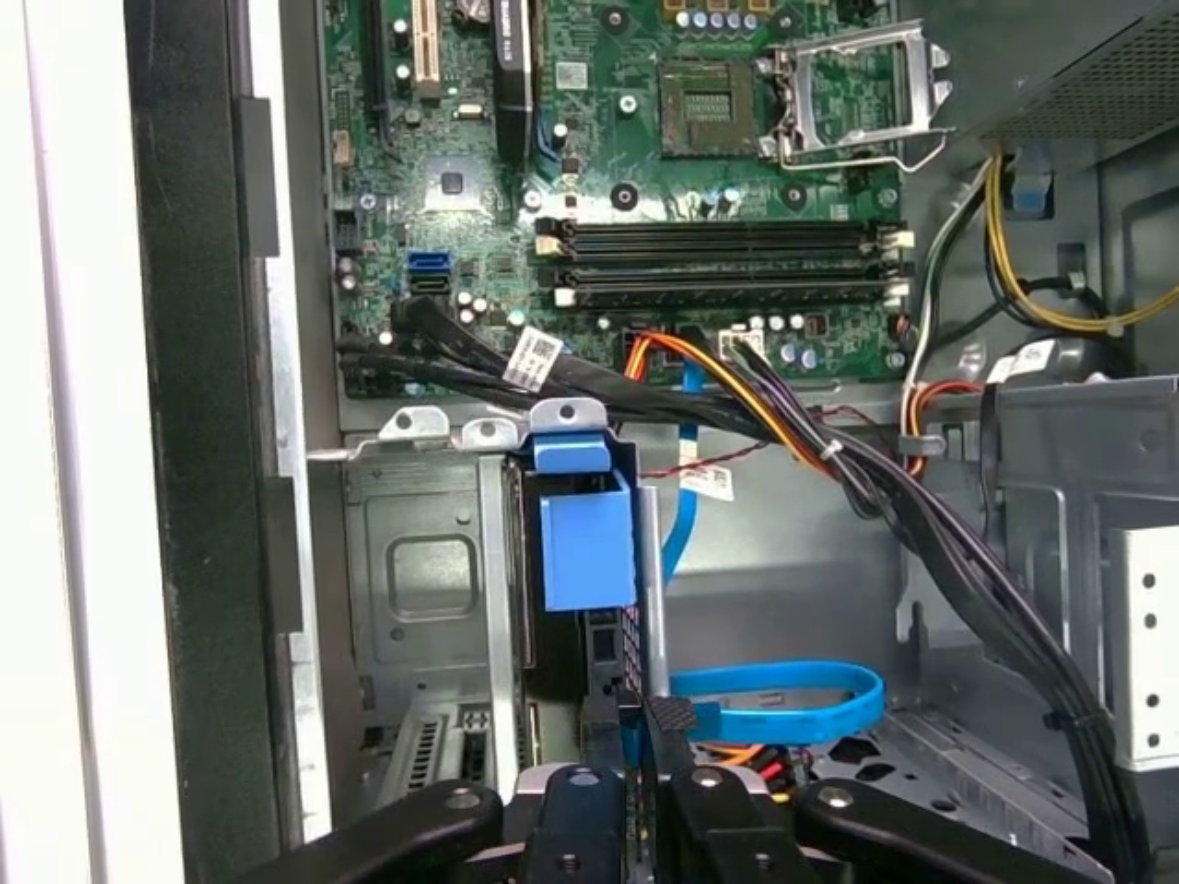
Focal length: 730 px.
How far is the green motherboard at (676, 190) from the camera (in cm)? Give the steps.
Physical size ≈ 24.2 cm
Edges: (332, 190), (898, 190)
Size in pixels = 898 - 332 = 566 px
Distance from the camera = focal length · physical size / size in pixels = 730 · 24.2 / 566 = 31.2 cm
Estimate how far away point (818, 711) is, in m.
0.17
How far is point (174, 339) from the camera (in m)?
0.14
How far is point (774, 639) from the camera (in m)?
0.34
